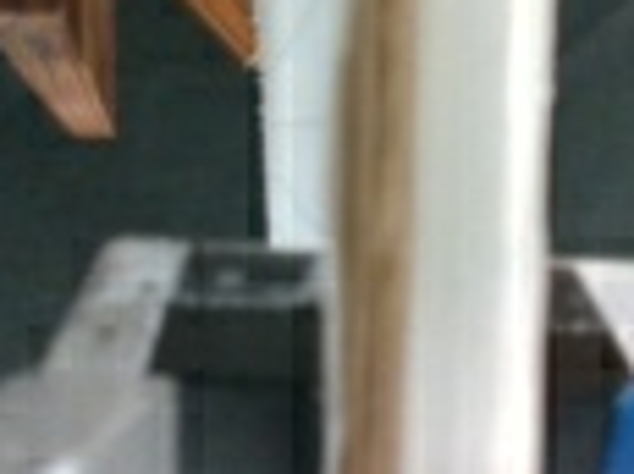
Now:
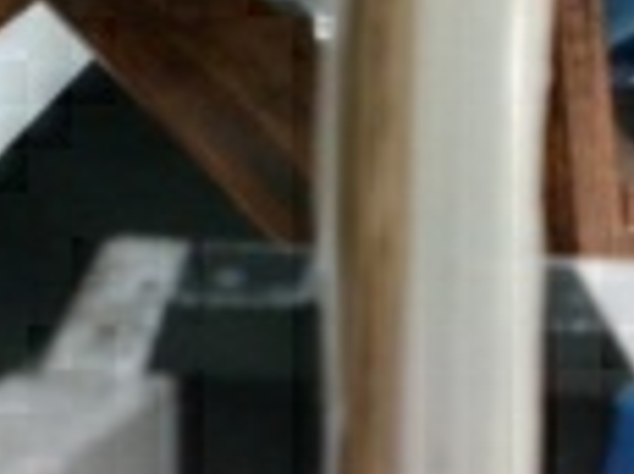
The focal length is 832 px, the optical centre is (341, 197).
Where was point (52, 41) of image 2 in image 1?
out of view
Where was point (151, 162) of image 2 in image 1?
out of view
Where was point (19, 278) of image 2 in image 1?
out of view
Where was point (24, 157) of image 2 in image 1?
out of view
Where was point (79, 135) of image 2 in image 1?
out of view
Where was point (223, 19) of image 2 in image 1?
out of view
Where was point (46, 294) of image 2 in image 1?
out of view
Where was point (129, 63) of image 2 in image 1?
out of view
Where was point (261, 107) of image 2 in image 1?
out of view
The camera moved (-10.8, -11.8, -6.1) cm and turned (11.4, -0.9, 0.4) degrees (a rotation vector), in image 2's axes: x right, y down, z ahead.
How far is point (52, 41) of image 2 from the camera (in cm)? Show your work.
Match in image 1: out of view, so can't triangulate
Depth by eye ≈ 44.1 cm
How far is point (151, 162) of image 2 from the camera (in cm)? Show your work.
Match in image 1: out of view, so can't triangulate
Depth by eye ≈ 60.8 cm
